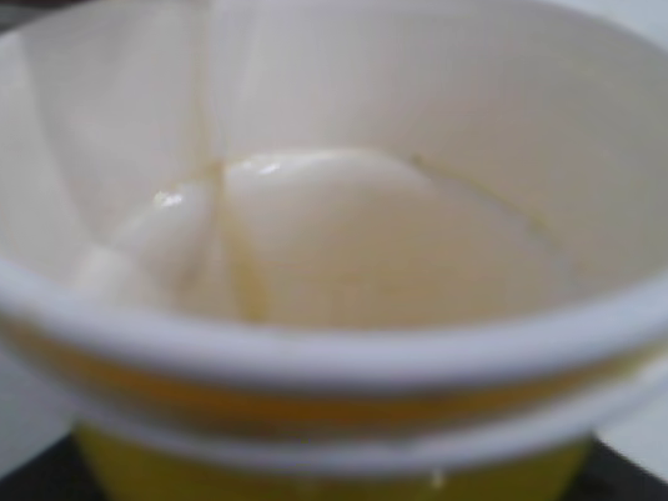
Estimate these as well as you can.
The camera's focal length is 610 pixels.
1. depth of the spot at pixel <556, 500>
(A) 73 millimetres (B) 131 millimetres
A
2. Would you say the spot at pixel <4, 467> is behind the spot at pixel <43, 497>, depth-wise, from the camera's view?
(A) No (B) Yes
B
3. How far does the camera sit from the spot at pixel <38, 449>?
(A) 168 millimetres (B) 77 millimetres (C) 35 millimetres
A
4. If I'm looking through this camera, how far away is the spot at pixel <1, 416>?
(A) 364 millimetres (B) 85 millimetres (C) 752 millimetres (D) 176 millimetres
D
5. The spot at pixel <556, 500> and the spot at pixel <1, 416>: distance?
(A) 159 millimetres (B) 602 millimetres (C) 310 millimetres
A
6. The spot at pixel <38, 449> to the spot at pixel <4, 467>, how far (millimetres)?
9 millimetres
